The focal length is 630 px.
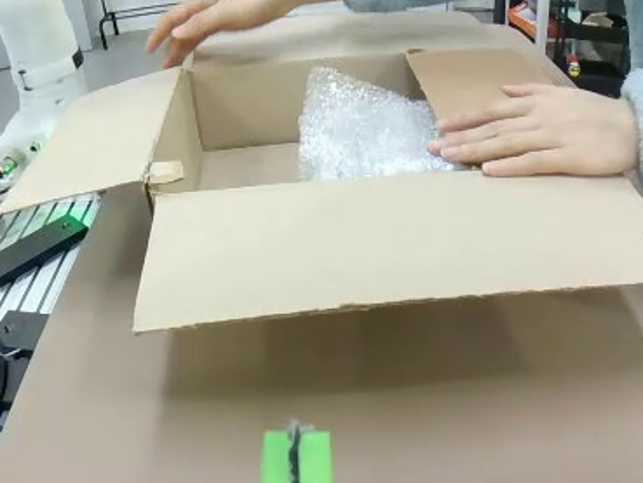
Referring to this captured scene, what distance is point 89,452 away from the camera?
1.182 feet

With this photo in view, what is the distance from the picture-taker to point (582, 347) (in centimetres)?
42.1

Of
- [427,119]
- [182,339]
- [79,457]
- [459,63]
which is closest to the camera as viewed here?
[79,457]

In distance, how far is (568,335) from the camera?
1.415 feet

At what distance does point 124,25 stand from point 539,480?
176.11 inches

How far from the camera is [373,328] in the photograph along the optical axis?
44.8 cm

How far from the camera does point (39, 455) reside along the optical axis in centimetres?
35.8

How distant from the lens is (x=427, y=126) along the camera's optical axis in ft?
1.740

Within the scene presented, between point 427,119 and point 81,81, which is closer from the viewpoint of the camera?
point 427,119

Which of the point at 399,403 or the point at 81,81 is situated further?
the point at 81,81

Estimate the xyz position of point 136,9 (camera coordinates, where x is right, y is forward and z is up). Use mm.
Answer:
(-1278, 4101, 1678)

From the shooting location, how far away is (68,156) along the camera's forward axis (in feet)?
1.572

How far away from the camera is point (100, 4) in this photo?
3.987m

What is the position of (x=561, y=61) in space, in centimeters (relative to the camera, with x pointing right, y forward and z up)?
(122.1, 291.0, 91.6)

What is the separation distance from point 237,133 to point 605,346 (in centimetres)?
43.6

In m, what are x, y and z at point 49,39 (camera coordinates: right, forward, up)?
(-0.387, 0.813, 0.302)

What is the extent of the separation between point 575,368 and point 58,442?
35.6cm

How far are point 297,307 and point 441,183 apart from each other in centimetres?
15.2

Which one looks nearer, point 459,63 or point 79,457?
point 79,457

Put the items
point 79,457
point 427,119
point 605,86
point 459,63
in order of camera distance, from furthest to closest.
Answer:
point 605,86
point 459,63
point 427,119
point 79,457

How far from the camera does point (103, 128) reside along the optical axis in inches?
20.31

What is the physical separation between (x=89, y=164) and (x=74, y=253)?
387mm

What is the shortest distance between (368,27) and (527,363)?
449mm
